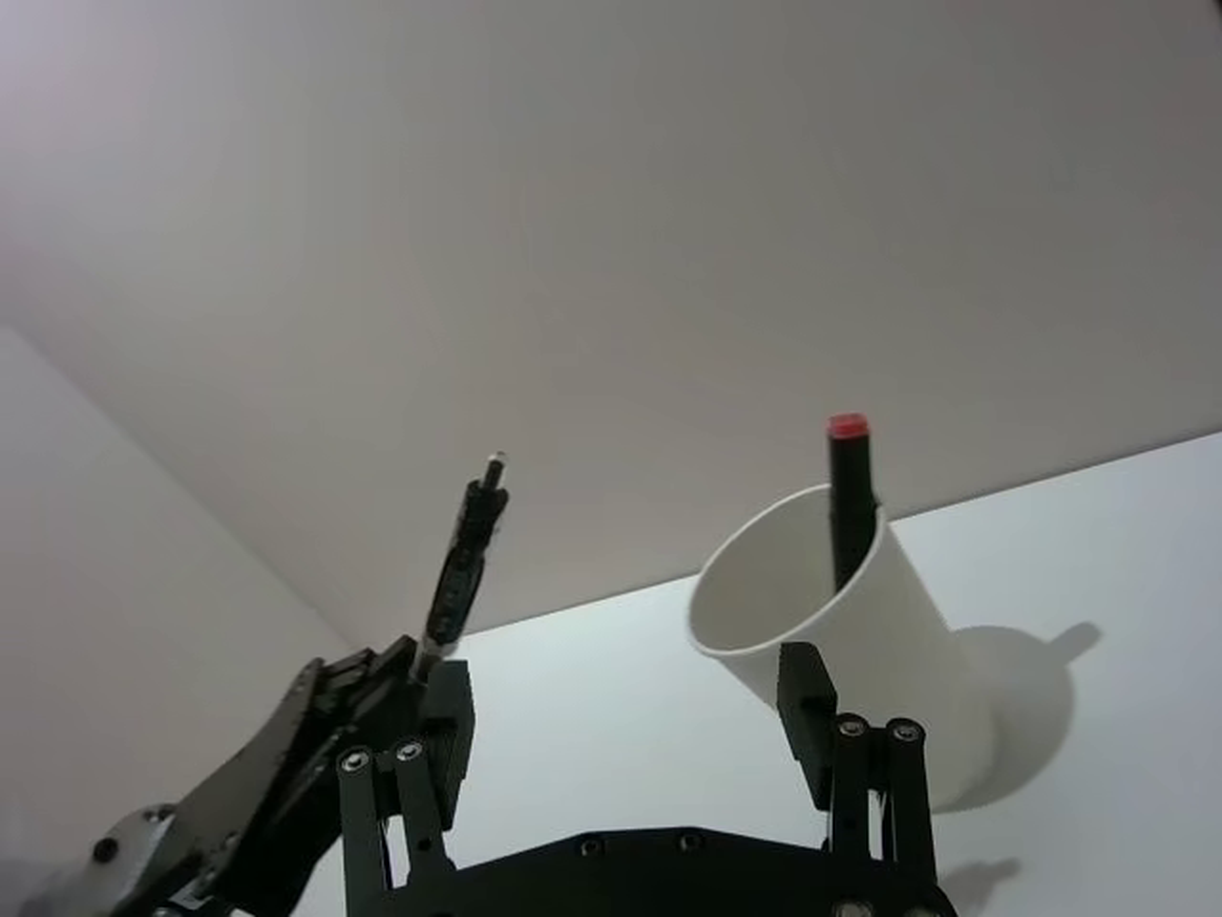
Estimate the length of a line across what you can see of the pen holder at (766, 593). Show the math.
Physical size ≈ 12.2 cm
Edge pixels: (732, 535), (994, 737)
Size in the image = √((994 − 732)² + (737 − 535)²) = 331 px
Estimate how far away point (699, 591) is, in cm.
30.7
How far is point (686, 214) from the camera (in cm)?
37.8
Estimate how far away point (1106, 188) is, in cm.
29.3
